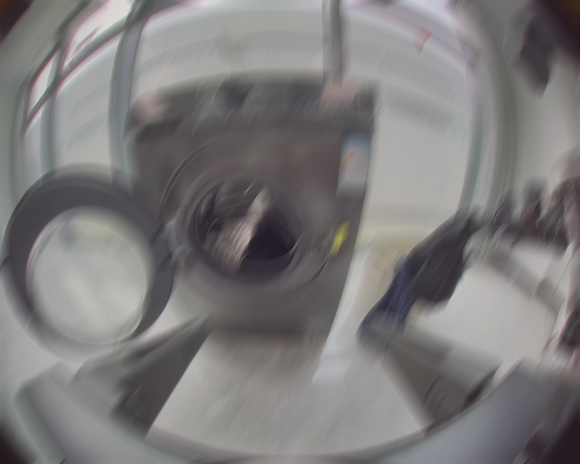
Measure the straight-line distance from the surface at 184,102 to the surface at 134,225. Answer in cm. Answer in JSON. {"answer_cm": 28.8}
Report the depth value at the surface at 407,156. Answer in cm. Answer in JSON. {"answer_cm": 106.0}
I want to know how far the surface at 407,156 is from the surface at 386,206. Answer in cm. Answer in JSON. {"answer_cm": 42.7}
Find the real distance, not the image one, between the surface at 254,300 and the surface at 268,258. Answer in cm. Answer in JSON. {"answer_cm": 17.7}
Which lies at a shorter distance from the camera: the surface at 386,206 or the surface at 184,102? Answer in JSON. {"answer": "surface at 184,102"}
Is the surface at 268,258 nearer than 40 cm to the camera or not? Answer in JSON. {"answer": false}
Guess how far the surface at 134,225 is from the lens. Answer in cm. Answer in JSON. {"answer_cm": 28.6}
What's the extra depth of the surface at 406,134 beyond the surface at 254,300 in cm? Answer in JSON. {"answer_cm": 49.2}
